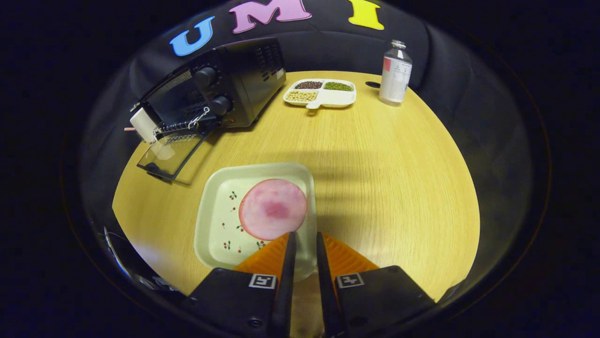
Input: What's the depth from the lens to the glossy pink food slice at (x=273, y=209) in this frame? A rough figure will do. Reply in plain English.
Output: The distance from the camera to the glossy pink food slice at (x=273, y=209) is 17 cm.
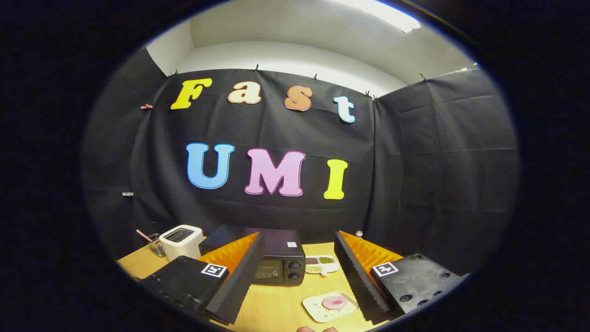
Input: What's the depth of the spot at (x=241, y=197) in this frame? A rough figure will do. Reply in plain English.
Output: The distance from the camera to the spot at (x=241, y=197) is 83 cm.
